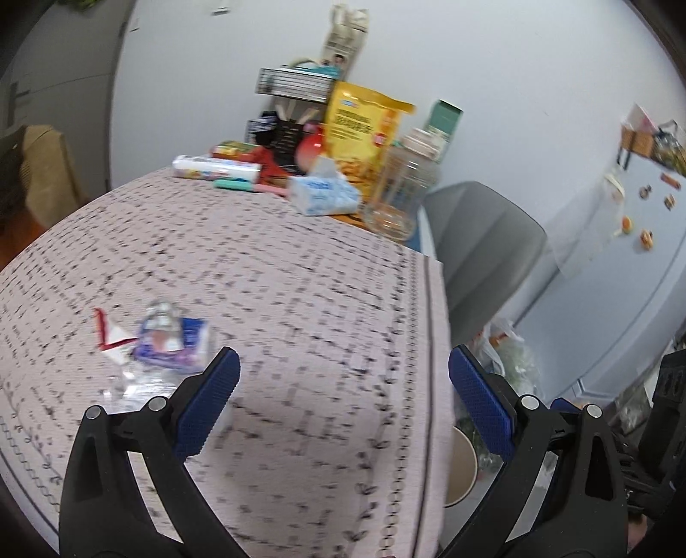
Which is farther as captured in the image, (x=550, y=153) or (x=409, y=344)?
(x=550, y=153)

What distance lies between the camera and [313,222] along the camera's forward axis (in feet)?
1.608

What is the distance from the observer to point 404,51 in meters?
0.644

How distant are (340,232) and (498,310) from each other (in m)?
0.451

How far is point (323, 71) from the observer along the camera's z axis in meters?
0.650

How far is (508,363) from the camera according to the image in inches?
33.00

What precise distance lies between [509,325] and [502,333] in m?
0.052

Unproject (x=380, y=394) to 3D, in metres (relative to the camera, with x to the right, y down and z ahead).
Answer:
(0.039, 0.125, 0.255)

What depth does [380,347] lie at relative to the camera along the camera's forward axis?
30.7 cm

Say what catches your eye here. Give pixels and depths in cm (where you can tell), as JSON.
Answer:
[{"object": "pink patterned tablecloth", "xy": [300, 279], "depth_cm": 35.5}, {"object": "roll", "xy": [214, 168], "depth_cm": 48.3}, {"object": "black rack", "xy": [291, 86], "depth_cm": 67.3}, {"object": "tissue pack", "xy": [323, 192], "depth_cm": 48.7}, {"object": "clear jar", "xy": [402, 184]}, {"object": "yellow snack bag", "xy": [365, 129], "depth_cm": 58.6}]

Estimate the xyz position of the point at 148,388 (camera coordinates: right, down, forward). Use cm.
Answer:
(-16.2, 9.5, 16.1)

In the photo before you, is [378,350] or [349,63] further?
[349,63]

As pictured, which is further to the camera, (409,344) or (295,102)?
(295,102)

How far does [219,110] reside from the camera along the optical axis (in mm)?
883

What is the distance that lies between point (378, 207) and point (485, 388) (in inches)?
18.72

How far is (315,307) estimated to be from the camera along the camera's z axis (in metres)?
0.325

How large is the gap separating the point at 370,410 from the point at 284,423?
0.086 metres

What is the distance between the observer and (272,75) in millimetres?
655
